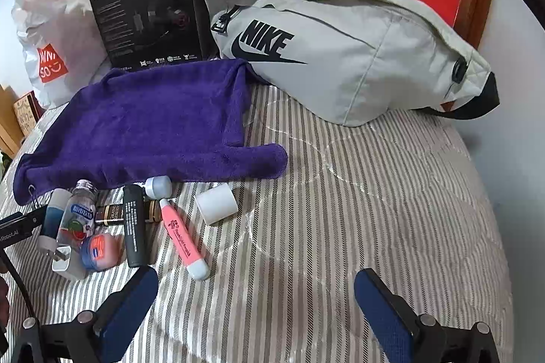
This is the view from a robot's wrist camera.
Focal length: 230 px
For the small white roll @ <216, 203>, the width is 0.03 m.
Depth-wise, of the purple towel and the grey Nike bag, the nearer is the grey Nike bag.
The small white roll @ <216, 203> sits 0.19 m from the camera.
